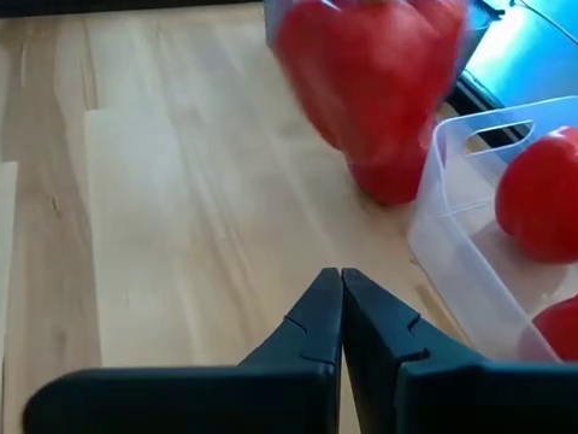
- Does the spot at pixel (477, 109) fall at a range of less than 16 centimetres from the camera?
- No.
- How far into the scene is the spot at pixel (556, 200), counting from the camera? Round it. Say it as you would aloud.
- Twenty-one centimetres.
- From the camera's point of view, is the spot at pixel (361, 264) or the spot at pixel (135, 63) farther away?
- The spot at pixel (135, 63).
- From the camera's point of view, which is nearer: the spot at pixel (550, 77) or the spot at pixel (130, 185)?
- The spot at pixel (130, 185).
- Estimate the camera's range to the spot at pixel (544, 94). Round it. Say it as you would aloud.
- Two hundred one centimetres.
